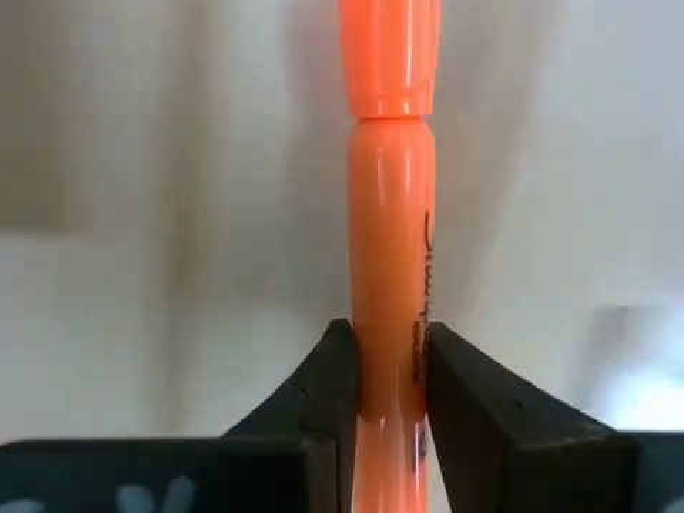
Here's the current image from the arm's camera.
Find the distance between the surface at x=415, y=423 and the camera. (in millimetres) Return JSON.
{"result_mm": 95}
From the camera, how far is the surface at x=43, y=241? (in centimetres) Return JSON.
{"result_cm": 9}
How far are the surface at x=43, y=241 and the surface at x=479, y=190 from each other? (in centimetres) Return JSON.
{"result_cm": 10}
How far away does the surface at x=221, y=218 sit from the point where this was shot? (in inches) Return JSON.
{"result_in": 4}
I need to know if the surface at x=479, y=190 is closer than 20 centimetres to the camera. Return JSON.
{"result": true}
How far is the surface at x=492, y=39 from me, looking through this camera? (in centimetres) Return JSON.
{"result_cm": 11}
